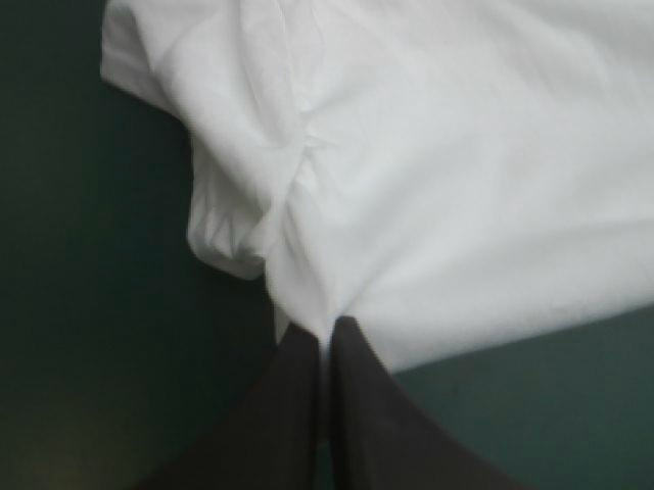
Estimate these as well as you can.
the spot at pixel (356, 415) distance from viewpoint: 76 mm
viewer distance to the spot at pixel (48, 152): 231 mm
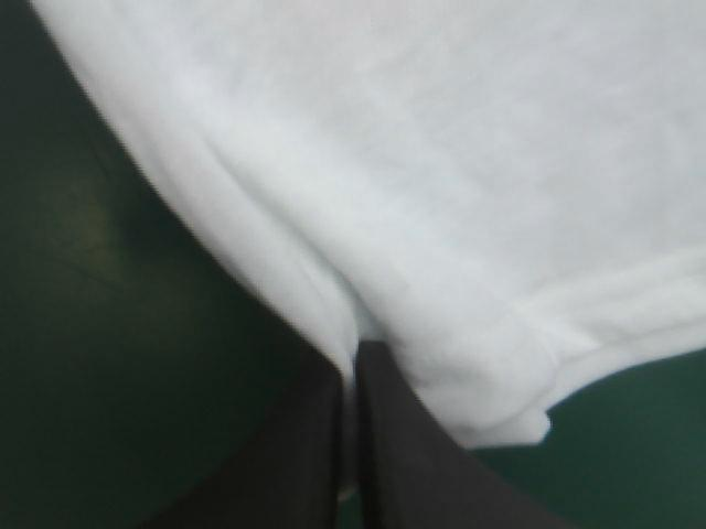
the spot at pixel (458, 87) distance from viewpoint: 119 mm
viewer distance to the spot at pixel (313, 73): 112 mm
